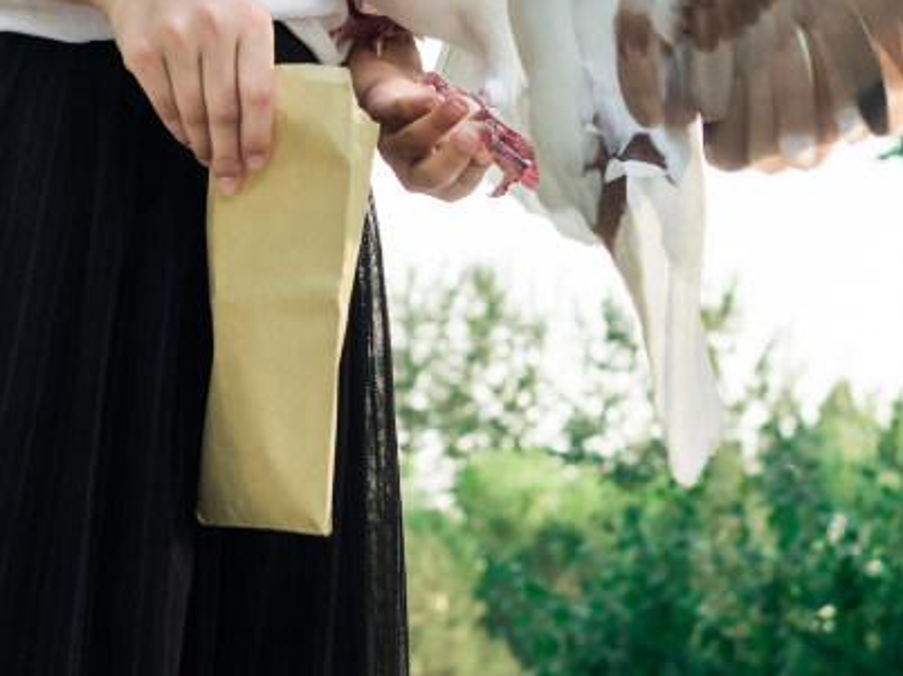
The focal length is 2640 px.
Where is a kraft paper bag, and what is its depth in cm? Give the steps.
Pixel: (286, 308)
Endpoints: (254, 524), (317, 66)
Size in pixels = √((317 − 254)² + (524 − 66)²) = 462 px
Actual size ≈ 21.9 cm
Distance = focal length × actual size / size in pixels = 2640 × 21.9 / 462 = 125.1 cm
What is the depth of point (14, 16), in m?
1.341
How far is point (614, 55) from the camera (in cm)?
135.4
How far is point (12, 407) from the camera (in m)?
1.291
